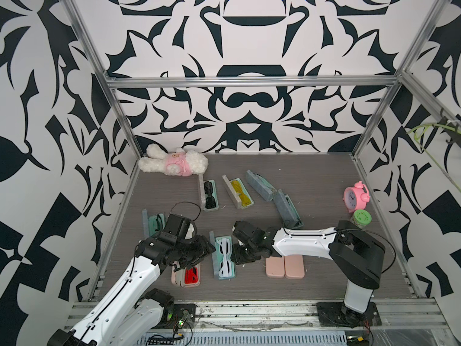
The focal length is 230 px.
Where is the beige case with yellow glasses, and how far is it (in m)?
(239, 193), 1.048 m
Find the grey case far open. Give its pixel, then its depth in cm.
(268, 192), 98.1 cm
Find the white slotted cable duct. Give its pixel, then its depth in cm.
(220, 338), 71.6 cm
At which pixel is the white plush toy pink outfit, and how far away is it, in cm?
(185, 163), 106.9 cm
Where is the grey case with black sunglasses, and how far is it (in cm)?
(208, 198), 102.8 cm
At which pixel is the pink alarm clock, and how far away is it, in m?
(355, 198), 0.944 m
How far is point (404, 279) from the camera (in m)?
0.843
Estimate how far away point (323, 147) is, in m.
1.249
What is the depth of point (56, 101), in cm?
70.3
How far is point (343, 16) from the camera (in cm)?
77.8
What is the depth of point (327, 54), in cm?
87.8
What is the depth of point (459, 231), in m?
0.707
